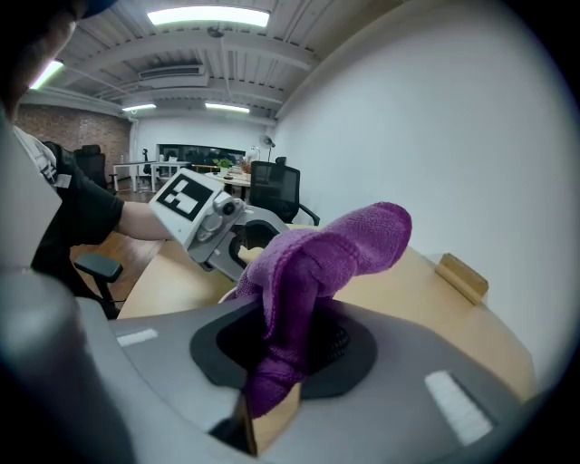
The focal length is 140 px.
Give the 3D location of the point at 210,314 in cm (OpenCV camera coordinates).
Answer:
(-4.2, 4.7, 6.2)

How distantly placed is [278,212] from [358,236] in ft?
3.837

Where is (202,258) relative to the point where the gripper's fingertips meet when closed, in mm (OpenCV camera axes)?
(-106, -13, 55)

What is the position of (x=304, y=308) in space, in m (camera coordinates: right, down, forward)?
(0.010, 0.047, 0.074)

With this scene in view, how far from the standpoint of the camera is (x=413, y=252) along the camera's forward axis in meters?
0.528

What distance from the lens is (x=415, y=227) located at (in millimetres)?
588

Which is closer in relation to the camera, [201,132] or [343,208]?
[343,208]

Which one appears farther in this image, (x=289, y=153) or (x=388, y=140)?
(x=289, y=153)

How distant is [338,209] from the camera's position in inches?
48.77

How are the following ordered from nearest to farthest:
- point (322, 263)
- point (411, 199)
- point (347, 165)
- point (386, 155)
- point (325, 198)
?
1. point (322, 263)
2. point (411, 199)
3. point (386, 155)
4. point (347, 165)
5. point (325, 198)

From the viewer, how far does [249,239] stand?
0.218m

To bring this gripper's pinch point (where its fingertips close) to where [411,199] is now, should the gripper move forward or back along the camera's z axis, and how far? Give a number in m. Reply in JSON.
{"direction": "forward", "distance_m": 0.510}

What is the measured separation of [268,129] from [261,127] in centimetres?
24.4

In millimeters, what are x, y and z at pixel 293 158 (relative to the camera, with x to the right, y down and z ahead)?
(81, -1232, 2261)

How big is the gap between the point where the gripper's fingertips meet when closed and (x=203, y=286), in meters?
0.192

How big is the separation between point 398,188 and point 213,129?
4853 millimetres

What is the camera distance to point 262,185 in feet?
3.874

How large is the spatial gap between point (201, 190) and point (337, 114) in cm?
170.4

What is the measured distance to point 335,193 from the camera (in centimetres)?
127.9

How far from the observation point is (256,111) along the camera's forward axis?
3.498 meters

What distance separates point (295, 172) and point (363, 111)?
2.690ft

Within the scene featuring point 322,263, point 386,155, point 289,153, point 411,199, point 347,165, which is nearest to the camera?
point 322,263

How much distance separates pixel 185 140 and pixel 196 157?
2.216 ft

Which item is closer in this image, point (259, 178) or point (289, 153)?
point (259, 178)

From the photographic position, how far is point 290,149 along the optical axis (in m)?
2.407

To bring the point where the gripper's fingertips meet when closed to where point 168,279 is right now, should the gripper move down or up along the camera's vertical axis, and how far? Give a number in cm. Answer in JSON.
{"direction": "down", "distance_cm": 4.5}

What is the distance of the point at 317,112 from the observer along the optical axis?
157.4 centimetres
